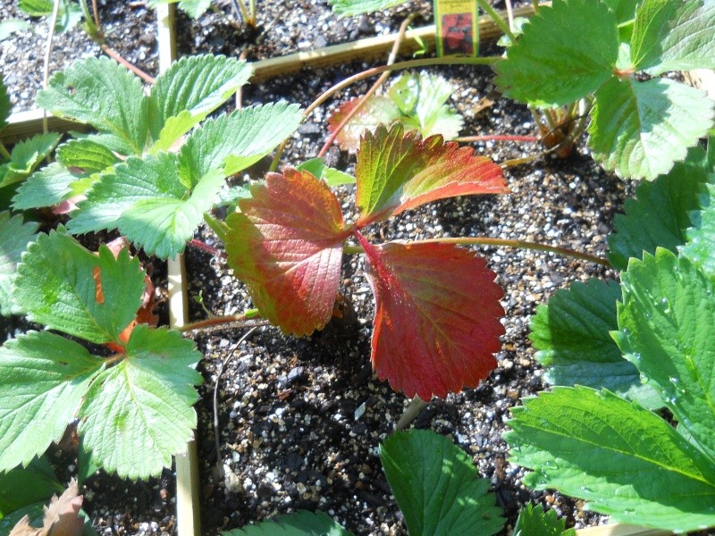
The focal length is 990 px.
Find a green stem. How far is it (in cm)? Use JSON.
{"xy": [500, 242], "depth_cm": 37.8}
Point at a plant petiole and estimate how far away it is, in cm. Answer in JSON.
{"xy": [376, 72], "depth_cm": 44.8}
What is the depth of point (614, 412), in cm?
30.6
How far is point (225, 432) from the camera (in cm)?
41.1
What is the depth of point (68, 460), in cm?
41.5
